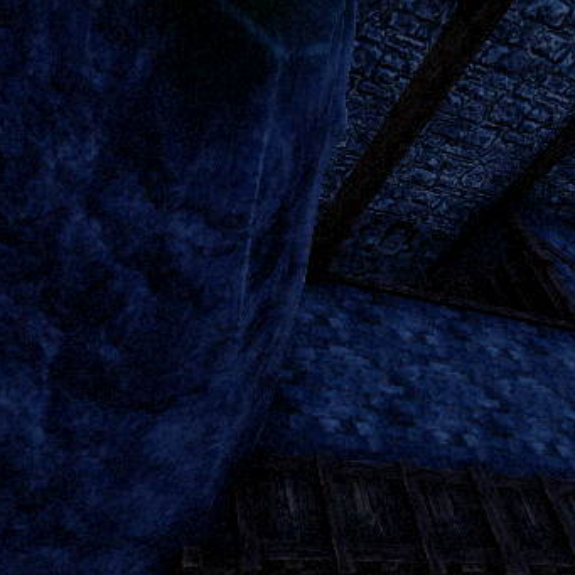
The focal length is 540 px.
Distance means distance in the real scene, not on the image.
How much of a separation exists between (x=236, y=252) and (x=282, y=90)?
2.85 feet

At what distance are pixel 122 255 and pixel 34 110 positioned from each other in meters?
0.76

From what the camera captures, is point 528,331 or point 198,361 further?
point 528,331

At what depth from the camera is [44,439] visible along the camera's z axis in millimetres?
2880

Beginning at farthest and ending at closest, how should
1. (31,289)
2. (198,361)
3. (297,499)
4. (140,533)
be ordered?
(297,499) > (140,533) > (198,361) > (31,289)

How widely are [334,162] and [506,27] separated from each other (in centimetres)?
311

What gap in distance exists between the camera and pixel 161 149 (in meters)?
2.52

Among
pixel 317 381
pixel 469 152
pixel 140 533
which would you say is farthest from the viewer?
pixel 469 152

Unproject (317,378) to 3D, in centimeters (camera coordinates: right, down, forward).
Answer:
(31, 107, 621)

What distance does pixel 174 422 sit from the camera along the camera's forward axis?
356 centimetres

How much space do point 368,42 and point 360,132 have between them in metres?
1.49

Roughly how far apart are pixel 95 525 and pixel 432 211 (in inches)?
379

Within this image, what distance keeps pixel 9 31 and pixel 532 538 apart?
21.6 ft

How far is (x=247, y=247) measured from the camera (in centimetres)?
318

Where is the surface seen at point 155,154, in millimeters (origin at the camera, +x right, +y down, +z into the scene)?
(-623, -604, 2516)

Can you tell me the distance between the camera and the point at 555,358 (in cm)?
868

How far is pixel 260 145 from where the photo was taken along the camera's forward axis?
9.50 feet

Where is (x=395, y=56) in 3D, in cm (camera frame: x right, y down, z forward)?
(155, -346, 905)

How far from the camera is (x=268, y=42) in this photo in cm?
266

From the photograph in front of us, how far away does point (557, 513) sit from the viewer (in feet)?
20.9

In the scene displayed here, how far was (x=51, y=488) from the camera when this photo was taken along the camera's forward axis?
309 cm

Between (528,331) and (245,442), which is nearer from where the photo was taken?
(245,442)

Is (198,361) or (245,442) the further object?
(245,442)
